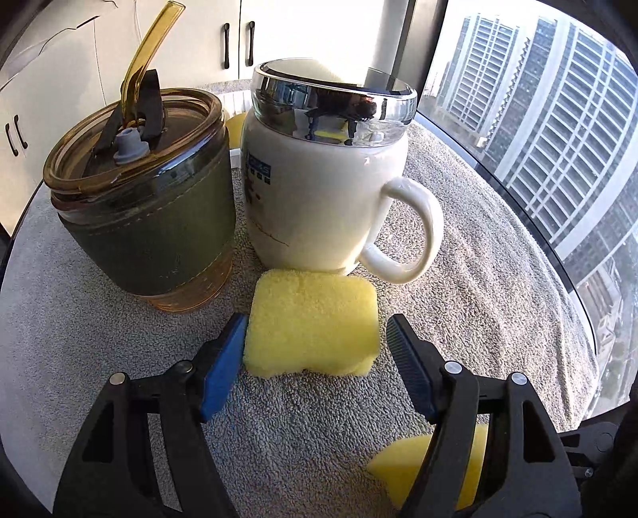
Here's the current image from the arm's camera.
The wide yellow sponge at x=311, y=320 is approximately 58 mm in width.
